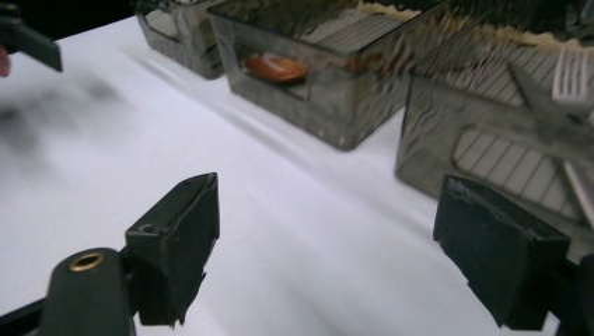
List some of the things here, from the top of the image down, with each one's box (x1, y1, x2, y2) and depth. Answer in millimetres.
1. clear gray plastic bin: [136, 0, 223, 78], 300 mm
2. clear gray plastic bin: [209, 0, 471, 150], 183 mm
3. clear gray plastic bin: [396, 15, 594, 230], 142 mm
4. silver fork: [552, 46, 594, 228], 262 mm
5. orange plastic object: [244, 56, 305, 84], 290 mm

